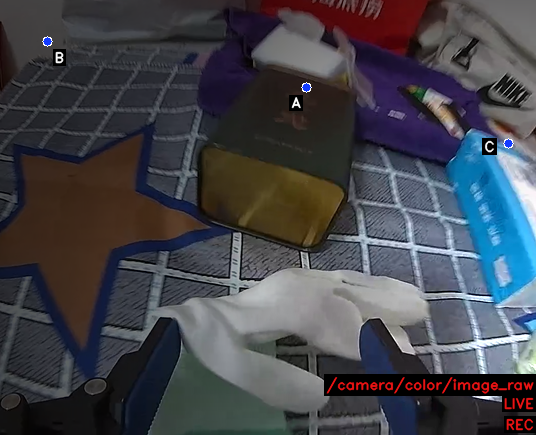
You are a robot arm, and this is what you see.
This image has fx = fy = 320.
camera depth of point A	206 millimetres
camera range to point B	456 millimetres
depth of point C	409 millimetres
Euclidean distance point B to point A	608 millimetres
